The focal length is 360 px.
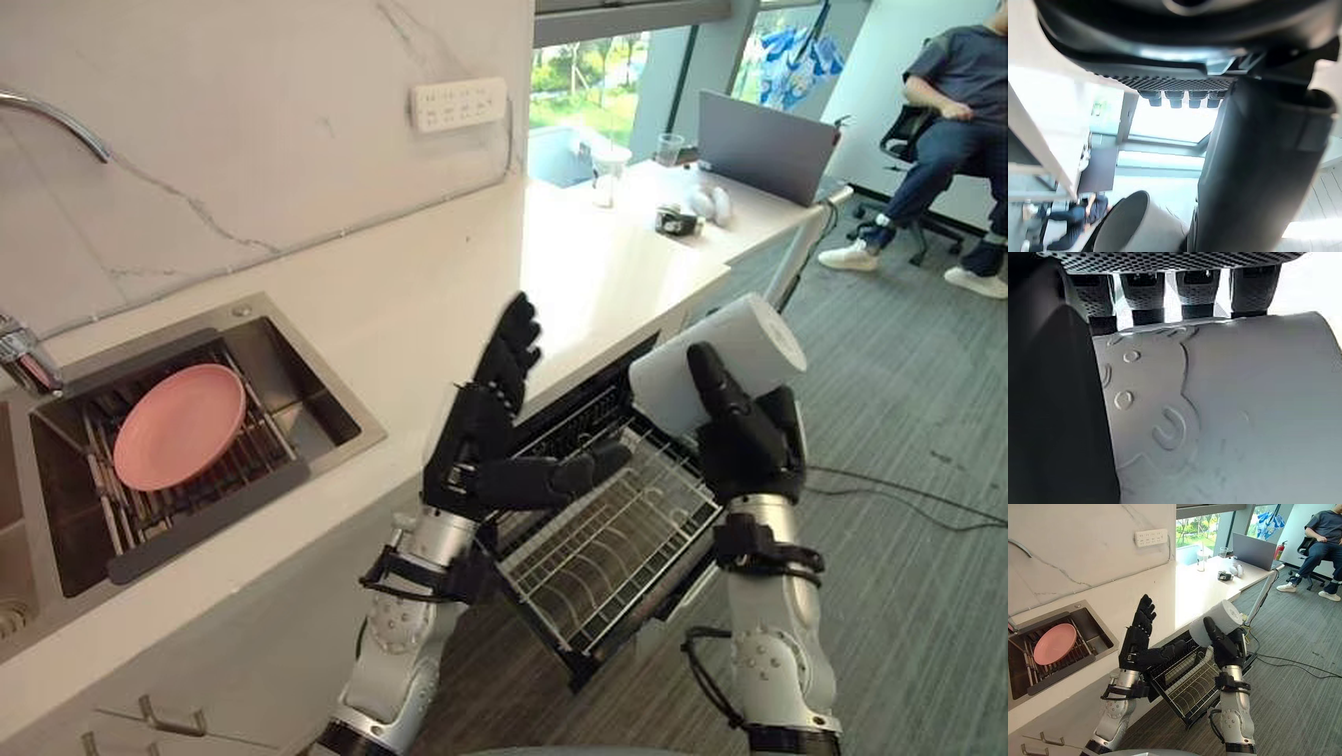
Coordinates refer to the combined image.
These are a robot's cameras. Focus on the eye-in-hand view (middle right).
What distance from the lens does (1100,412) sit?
0.071 metres

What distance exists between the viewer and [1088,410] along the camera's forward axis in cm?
6.5

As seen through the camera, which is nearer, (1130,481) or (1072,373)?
(1072,373)

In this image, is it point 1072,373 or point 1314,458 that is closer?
point 1072,373

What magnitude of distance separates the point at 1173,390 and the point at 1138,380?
0.011m

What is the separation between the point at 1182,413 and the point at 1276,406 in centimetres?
2.4

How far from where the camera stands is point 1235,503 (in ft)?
0.288

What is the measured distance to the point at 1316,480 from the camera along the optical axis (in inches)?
3.39

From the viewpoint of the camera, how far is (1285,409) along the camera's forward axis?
90 millimetres

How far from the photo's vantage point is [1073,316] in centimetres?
6.1

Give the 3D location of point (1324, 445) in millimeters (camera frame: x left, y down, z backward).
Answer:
(-36, 16, -87)

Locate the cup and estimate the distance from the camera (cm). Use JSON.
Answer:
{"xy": [1238, 445], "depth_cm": 8.8}

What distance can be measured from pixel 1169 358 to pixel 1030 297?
5.2 cm

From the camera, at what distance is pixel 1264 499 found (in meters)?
0.087

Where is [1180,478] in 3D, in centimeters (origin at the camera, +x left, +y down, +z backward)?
(-0.1, 2.5, -8.8)

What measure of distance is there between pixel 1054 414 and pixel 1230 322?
0.065 meters

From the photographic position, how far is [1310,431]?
88 mm
